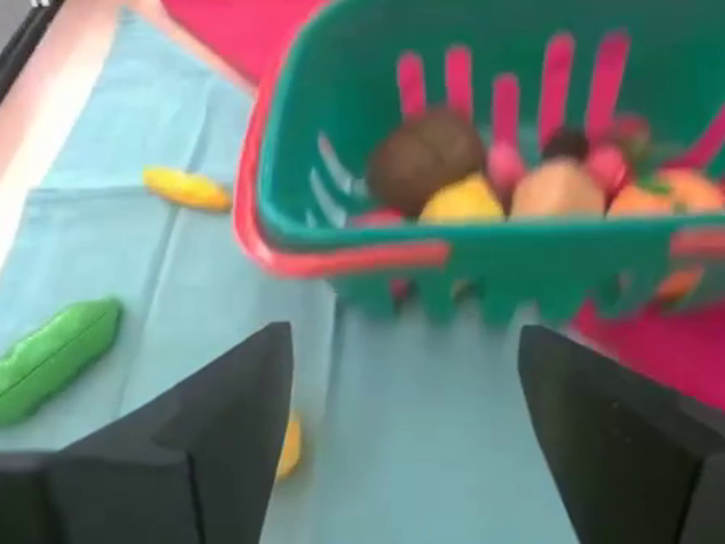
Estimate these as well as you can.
distance from camera to the spot at pixel (693, 425)? Measure in cm.
Roughly 6.5cm
distance from camera to the spot at pixel (306, 271)? Measure in cm.
Roughly 18.0cm
distance from camera to the spot at pixel (483, 280)? Measure in cm.
Roughly 20.0cm
distance from camera to the spot at pixel (256, 230)? Measure in cm.
Roughly 19.7cm
distance from camera to the spot at pixel (177, 71)? Measure in cm.
Roughly 41.0cm
